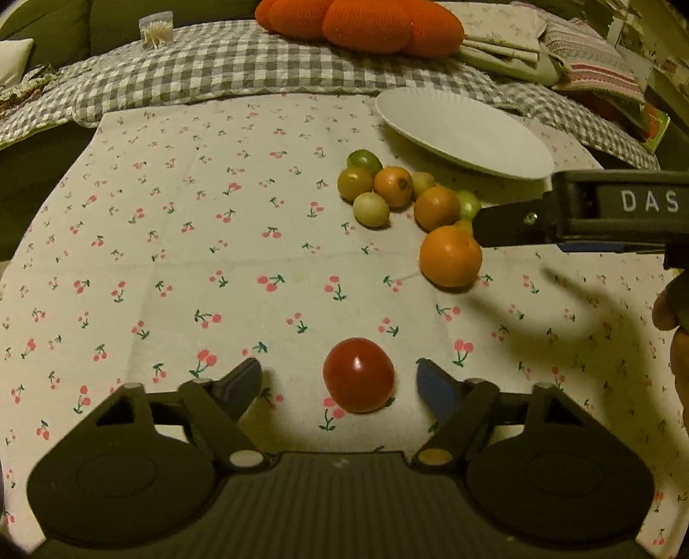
Prompt: What's the distance to the red tomato at (359, 374) from the camera position? Roughly is fine.
Response: approx. 131 mm

Prompt: Give a pixel on a cherry-print tablecloth, and its distance along the optical axis in mm.
Response: (194, 258), 202 mm

Prompt: please estimate depth for point (523, 358)
Roughly is fine.
Response: approx. 177 mm

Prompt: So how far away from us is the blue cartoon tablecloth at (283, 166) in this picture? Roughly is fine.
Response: not found

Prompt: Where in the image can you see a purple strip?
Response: not in frame

Prompt: I'd like to know which is nearer the camera: point (181, 140) or point (411, 411).
Response: point (411, 411)

